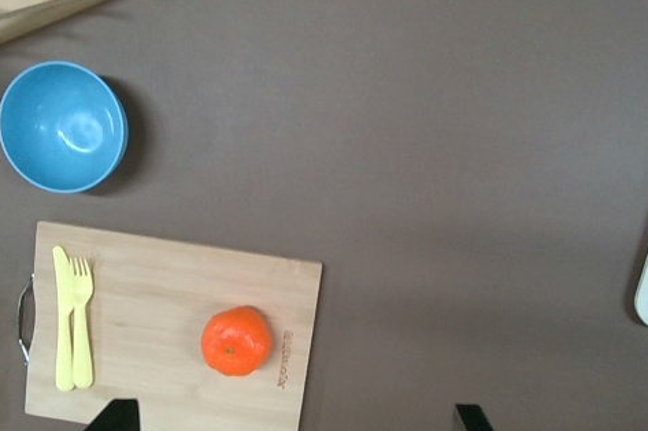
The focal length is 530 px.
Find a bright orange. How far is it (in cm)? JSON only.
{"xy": [236, 337], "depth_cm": 55.4}
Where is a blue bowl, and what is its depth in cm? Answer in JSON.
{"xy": [62, 125], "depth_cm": 57.7}
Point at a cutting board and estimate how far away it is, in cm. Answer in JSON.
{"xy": [159, 288], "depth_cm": 60.4}
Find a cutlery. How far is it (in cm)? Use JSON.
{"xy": [81, 274], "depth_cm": 60.1}
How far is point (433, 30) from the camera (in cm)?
57.1
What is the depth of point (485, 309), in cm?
60.9
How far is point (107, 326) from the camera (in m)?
0.612
